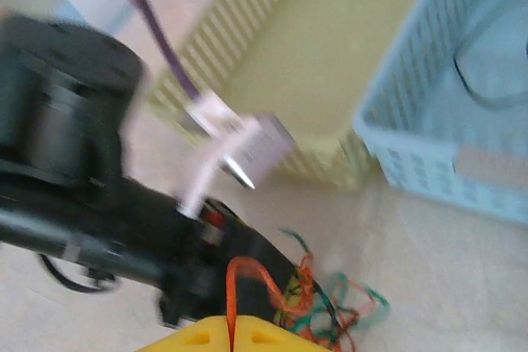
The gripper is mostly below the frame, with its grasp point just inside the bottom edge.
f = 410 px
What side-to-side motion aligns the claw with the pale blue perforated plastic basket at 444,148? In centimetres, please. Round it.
right: 11cm
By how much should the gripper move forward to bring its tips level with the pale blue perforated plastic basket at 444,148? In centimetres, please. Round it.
14cm
